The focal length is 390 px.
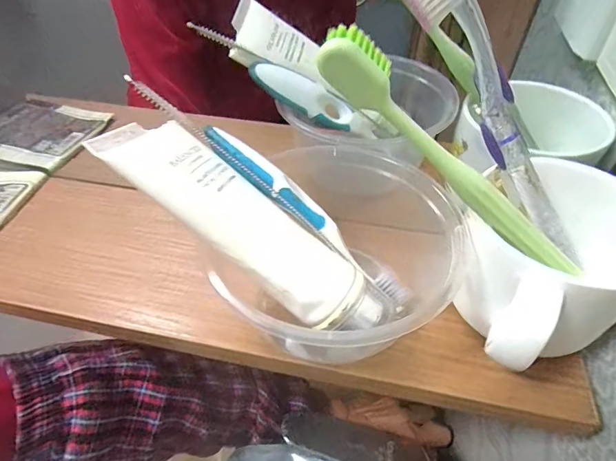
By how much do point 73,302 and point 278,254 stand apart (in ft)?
0.425

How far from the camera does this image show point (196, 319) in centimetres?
21.1

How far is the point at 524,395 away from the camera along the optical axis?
0.181 m

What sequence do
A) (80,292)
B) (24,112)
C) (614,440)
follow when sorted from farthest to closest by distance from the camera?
(24,112), (80,292), (614,440)

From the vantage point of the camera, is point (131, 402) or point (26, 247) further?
point (131, 402)

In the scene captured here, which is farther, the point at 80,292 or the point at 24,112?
the point at 24,112

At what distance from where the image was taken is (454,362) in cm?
19.3

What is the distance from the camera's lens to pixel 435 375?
18.9 cm

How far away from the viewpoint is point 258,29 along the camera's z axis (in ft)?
0.802

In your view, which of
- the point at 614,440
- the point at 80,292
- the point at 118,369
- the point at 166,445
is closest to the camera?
the point at 614,440

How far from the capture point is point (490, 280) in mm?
170

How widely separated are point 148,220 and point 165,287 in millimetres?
59

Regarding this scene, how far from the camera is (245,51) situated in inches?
9.26

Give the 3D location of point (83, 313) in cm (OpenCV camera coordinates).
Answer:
(-12.1, 4.5, 21.2)

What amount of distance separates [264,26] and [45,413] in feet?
0.891

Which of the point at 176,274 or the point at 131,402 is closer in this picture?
the point at 176,274

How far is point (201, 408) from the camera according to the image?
1.008 feet

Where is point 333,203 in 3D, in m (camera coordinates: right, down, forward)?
(0.017, -0.018, 0.266)

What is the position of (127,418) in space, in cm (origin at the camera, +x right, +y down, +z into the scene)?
(-12.5, 13.0, 27.1)

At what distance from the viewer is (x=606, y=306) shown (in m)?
0.152

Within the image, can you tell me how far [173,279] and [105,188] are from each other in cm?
10.5

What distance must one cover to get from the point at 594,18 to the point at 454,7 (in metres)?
0.142

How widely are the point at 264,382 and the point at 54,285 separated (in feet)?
0.658
